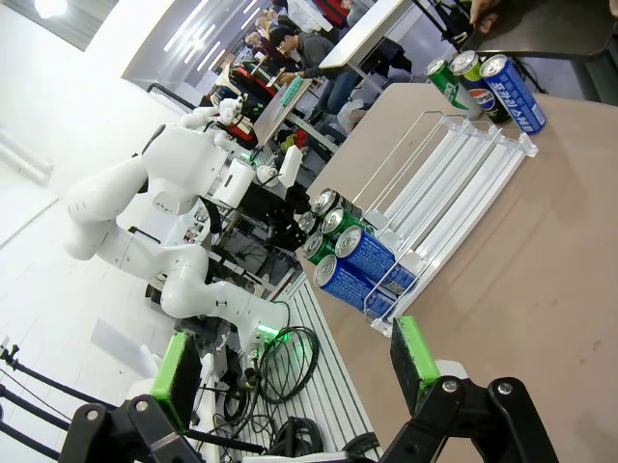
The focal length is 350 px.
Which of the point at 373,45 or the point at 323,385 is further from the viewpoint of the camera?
the point at 373,45

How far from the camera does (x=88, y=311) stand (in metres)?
2.824

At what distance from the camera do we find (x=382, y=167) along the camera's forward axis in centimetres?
81.6

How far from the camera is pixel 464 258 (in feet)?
1.573

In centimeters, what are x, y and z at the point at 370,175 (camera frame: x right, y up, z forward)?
(15.1, 16.1, 84.8)

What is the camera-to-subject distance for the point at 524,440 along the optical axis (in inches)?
2.77

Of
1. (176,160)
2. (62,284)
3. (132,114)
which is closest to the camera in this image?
(176,160)

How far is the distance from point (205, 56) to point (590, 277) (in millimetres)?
5750

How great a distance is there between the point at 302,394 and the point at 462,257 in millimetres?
574

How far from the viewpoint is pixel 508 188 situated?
46.8 cm

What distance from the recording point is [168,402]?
96 mm

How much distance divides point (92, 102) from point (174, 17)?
1409 millimetres

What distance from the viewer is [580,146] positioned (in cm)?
37.8

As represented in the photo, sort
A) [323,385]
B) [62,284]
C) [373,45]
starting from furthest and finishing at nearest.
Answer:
[62,284] → [373,45] → [323,385]

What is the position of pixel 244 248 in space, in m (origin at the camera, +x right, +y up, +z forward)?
(-0.638, -0.079, 3.444)

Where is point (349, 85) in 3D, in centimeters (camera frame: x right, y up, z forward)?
(34.9, 135.6, 285.5)

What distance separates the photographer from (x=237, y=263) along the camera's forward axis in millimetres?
3275

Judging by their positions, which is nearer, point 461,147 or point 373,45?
point 461,147

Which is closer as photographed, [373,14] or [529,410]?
[529,410]

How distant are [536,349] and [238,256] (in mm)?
3259

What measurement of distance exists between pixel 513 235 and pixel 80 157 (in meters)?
4.479

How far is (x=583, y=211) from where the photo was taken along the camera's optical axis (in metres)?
0.340

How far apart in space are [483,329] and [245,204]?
15.97 inches
